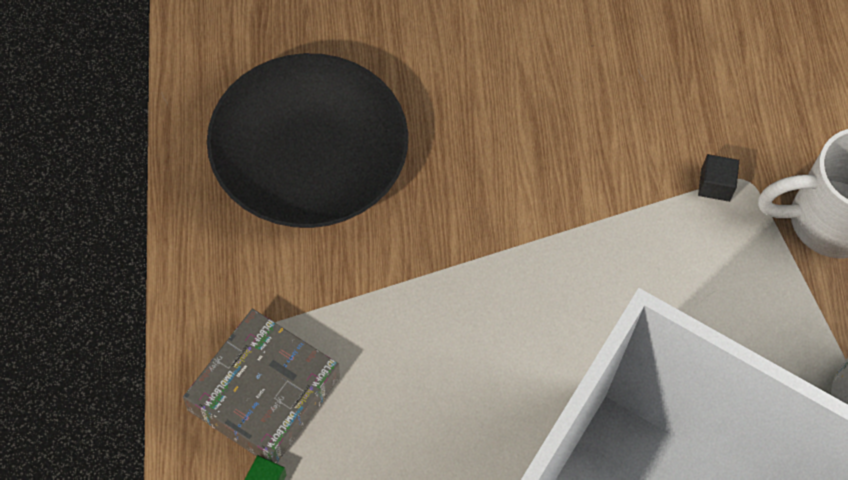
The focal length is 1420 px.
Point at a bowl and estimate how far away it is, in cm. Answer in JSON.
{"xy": [307, 140], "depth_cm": 111.8}
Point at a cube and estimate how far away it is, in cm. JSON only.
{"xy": [718, 177], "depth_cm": 108.9}
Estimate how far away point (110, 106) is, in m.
2.119
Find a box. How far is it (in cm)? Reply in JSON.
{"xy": [262, 387], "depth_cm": 99.8}
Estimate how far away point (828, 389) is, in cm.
104.3
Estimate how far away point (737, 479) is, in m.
1.007
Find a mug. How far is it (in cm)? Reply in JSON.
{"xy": [817, 200], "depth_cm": 104.7}
